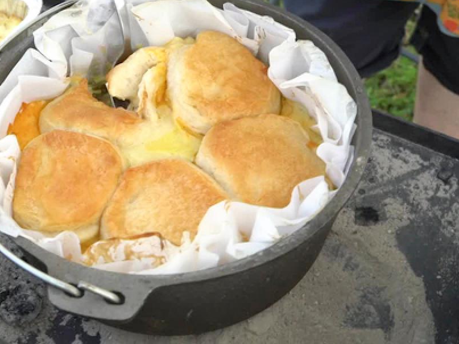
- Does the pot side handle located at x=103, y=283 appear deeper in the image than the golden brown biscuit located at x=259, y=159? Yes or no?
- No
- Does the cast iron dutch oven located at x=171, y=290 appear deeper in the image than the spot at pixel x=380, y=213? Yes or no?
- No
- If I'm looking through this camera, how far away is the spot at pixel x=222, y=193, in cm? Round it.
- Approx. 60 centimeters
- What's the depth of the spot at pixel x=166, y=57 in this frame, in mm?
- Approx. 699 millimeters
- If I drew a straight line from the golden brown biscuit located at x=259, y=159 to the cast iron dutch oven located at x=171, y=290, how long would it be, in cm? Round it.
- Approx. 14 centimeters
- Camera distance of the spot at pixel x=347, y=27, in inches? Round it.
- Approx. 36 inches
